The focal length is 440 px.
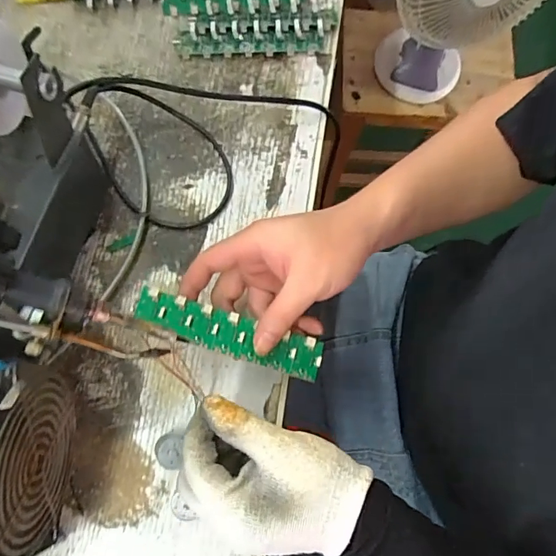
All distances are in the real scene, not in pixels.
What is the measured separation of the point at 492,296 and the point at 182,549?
313 mm

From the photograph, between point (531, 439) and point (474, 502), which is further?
point (474, 502)

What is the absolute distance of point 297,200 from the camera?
402 millimetres

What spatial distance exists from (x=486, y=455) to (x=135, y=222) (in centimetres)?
34.6

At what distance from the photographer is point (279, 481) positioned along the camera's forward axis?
0.233 metres

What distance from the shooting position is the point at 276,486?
232 mm

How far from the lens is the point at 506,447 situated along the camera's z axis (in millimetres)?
320

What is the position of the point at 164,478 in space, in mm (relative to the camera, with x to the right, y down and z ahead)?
(-87, 153, 306)

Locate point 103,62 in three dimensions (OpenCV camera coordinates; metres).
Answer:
(-0.167, -0.197, 0.437)

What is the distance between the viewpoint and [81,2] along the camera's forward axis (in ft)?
1.475

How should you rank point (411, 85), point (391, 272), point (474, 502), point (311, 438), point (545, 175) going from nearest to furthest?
point (311, 438)
point (474, 502)
point (545, 175)
point (391, 272)
point (411, 85)

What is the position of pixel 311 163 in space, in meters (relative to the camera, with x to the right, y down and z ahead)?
(0.028, -0.097, 0.415)

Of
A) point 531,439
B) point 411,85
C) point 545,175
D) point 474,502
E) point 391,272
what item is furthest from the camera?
point 411,85

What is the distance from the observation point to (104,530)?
0.942ft

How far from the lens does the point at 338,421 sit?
501mm

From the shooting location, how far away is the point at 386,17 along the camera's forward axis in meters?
0.905

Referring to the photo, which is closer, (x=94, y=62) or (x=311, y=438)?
(x=311, y=438)

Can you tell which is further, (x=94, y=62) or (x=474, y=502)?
(x=94, y=62)

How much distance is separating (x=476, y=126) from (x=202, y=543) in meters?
0.392

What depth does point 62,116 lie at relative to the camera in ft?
1.020

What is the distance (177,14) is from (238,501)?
44.4 centimetres

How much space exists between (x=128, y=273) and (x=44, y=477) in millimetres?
171

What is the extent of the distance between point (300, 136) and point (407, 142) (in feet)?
2.529
